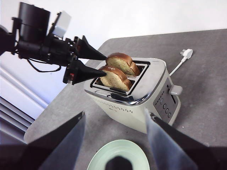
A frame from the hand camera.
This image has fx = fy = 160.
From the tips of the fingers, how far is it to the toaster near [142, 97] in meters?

Close to 0.227 m.

